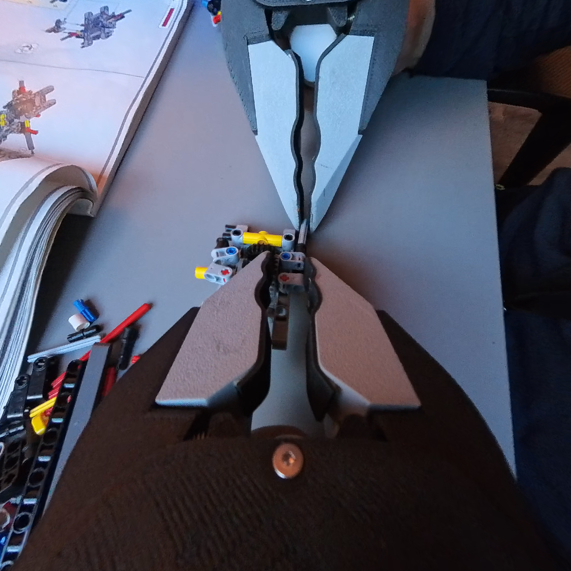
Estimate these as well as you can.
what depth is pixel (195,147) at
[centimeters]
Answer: 20.6 centimeters
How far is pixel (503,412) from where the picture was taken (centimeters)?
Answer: 14.4 centimeters
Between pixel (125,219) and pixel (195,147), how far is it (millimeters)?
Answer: 80 millimeters
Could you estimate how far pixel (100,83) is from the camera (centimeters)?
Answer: 22.2 centimeters
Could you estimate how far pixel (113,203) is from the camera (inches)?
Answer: 7.4 inches
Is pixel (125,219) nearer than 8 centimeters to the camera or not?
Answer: no
